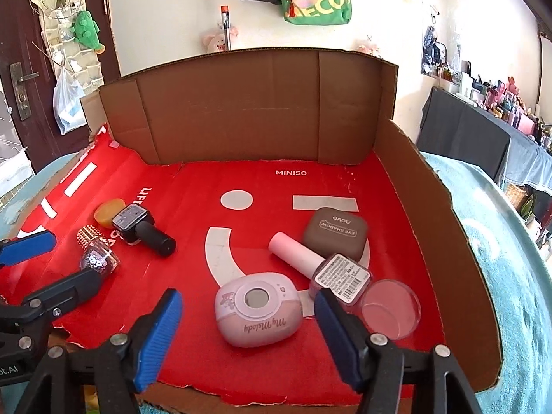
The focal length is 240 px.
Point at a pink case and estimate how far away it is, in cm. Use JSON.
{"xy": [243, 326], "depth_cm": 12.2}
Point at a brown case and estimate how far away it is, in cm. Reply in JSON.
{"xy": [334, 231], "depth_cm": 16.9}
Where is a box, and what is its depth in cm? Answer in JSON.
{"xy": [323, 107], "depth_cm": 21.9}
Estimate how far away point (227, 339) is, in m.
0.124
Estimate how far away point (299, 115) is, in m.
0.233
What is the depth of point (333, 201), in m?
0.224
